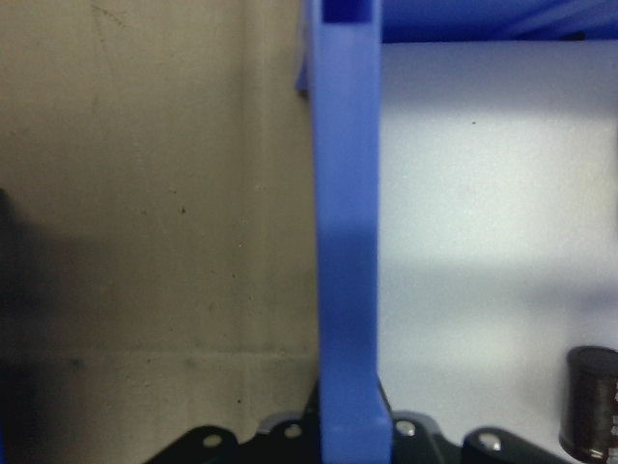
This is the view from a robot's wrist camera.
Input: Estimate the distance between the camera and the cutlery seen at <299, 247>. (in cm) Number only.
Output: Not found
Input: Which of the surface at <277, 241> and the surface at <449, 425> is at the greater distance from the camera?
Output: surface at <277, 241>
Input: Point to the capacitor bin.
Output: <343, 242>
